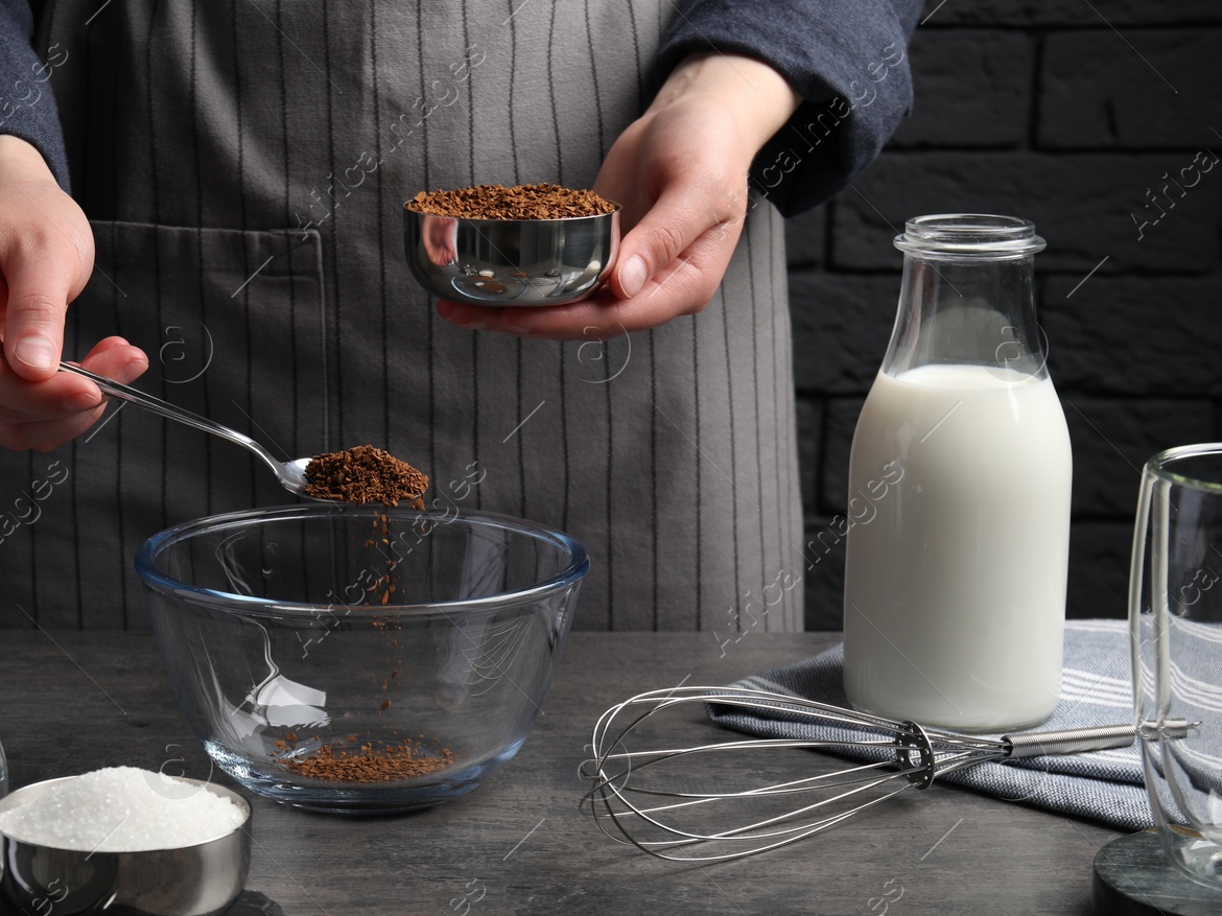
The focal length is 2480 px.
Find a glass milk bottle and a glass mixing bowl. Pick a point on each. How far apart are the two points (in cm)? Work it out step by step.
Glass milk bottle: at (960, 490), depth ≈ 103.1 cm
Glass mixing bowl: at (360, 643), depth ≈ 96.4 cm
Gap across the image ≈ 25.6 cm
Depth gap = 103.1 - 96.4 = 6.7 cm
Distance = sqrt(gap across the image^2 + depth gap^2) = sqrt(25.6^2 + 6.7^2) = 26.5 cm
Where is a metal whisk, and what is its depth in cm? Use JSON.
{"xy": [821, 791], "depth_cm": 99.7}
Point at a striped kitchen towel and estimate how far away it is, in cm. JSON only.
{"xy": [1005, 780], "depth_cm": 99.3}
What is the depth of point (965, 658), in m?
1.04
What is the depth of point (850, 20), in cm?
123.2
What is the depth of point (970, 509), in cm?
103.2
